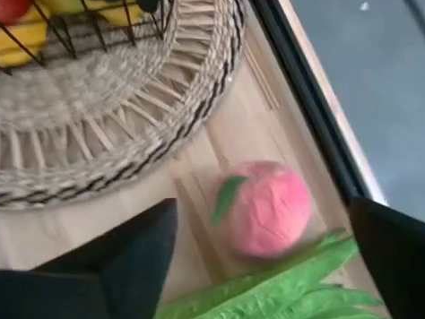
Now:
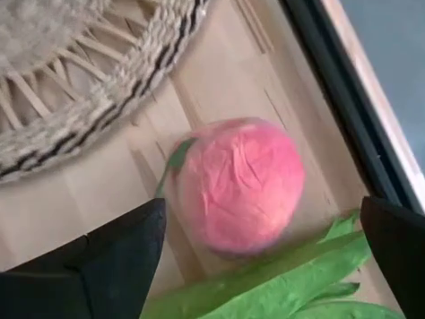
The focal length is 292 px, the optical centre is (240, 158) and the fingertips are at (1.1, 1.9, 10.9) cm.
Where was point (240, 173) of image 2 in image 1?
[277, 205]
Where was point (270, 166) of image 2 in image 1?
[294, 199]
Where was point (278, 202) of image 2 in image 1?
[297, 223]
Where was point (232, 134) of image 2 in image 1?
[270, 177]
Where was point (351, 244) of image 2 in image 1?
[341, 246]
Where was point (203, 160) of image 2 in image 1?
[253, 195]
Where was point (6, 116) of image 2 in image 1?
[81, 149]
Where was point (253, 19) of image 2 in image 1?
[264, 85]
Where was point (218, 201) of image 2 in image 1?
[263, 223]
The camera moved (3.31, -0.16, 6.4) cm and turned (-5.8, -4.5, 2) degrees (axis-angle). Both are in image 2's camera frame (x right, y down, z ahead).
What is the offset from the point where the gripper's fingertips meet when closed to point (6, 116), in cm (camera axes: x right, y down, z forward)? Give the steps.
Match in image 1: (81, 149)
Lens distortion: small
With the camera's turn undone = (81, 149) rotated by (5.8, 4.5, -2) degrees = (108, 125)
Shift in x = 108 - 6 = 102 px
Pixels from centre = 108 - 240 = -132 px
Depth = (focal length · move right - pixels from centre · move ahead) / shift = (292 · 3.31 - (-132) · 6.4) / 102 = (966.52 - (-844.8)) / 102 = 1811.32 / 102 = 17.8 cm
Right of the camera ≈ -14.5 cm
Down from the camera ≈ -2.6 cm
Offset = (right, down, depth) - fingertips = (-14.5, -2.6, 17.8) - (1.1, 1.9, 10.9) = (-15.6, -4.5, 6.9) cm
Between the fingers? no
